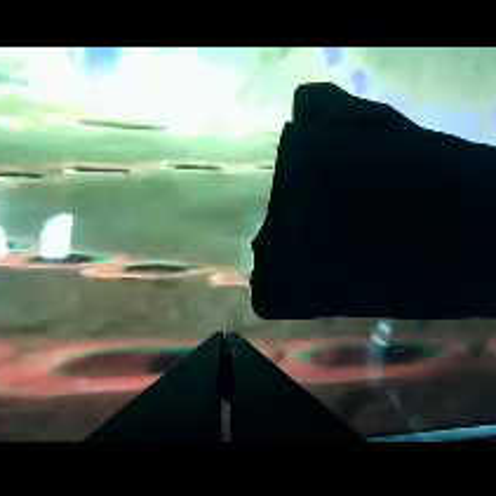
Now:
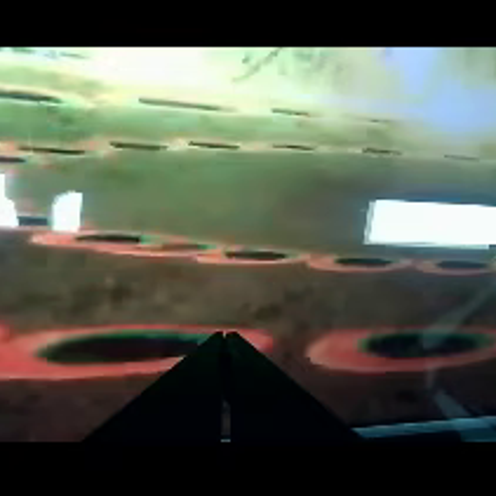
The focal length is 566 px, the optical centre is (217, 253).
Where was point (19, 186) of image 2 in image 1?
[8, 213]
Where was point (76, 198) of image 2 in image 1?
[65, 222]
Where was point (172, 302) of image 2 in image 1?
[162, 320]
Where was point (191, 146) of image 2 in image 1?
[175, 169]
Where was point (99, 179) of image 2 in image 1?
[87, 203]
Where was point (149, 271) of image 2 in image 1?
[138, 291]
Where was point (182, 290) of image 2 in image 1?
[171, 309]
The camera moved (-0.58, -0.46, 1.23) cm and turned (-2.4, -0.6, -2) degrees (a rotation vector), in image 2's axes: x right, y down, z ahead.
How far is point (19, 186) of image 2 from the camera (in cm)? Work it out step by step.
Same point in image 1: (8, 213)
Lens distortion: small
Without the rotation = (8, 213) rotated by (2.4, 0.6, 2) degrees = (16, 182)
Shift in y = 182 - 186 = -4 px, too small to triangulate
Estimated depth ≈ 40.5 cm
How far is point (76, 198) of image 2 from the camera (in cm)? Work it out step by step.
Same point in image 1: (65, 222)
Lens distortion: small
Without the rotation = (65, 222) rotated by (2.4, 0.6, 2) degrees = (72, 193)
Shift in y = 193 - 198 = -5 px, too small to triangulate
Estimated depth ≈ 42.1 cm
